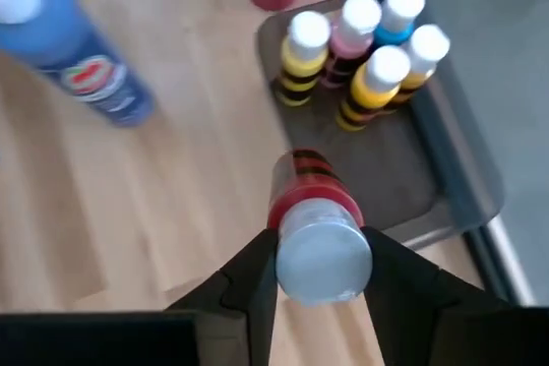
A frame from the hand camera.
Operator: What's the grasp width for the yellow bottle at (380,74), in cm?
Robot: Looks like 3.0 centimetres.
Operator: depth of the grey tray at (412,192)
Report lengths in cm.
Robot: The camera is 32.0 centimetres from the grey tray at (412,192).
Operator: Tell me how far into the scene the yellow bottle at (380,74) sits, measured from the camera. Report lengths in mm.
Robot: I'd estimate 221 millimetres.
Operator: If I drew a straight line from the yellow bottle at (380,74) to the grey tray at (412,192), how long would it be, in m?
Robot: It's about 0.141 metres.
